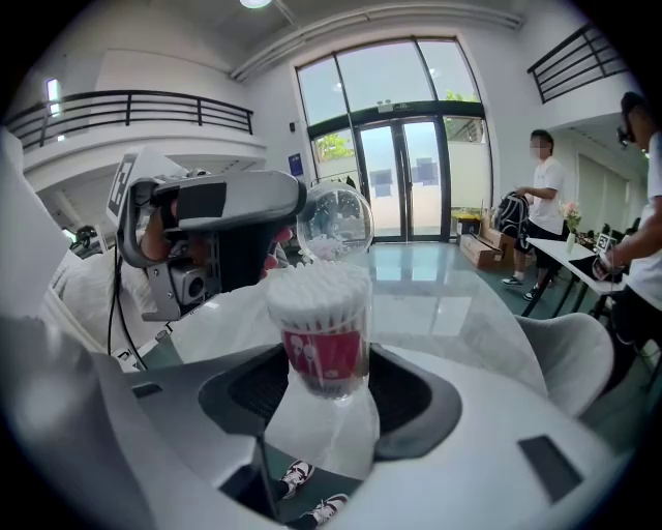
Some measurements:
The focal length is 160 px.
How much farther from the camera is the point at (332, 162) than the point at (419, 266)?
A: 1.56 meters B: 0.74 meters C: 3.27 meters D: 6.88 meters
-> B: 0.74 meters
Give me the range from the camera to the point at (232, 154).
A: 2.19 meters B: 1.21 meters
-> A: 2.19 meters
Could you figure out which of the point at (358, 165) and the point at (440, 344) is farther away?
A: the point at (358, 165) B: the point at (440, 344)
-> A: the point at (358, 165)
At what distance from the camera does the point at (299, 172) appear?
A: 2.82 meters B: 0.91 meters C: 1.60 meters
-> A: 2.82 meters
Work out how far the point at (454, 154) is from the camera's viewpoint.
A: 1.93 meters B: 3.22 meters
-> A: 1.93 meters
